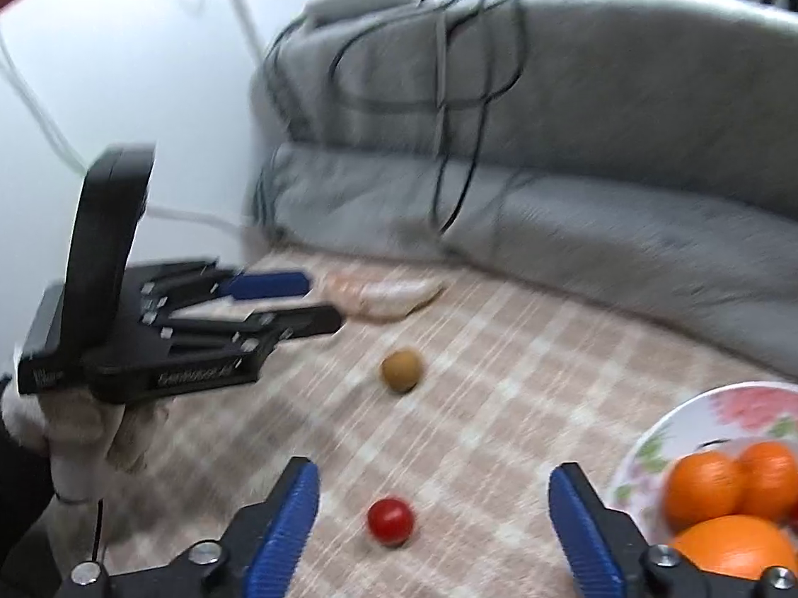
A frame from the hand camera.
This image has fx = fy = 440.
Q: Planning a pinch grasp: is the red tomato located at (388, 517) narrower than the 6 cm finger gap?
A: yes
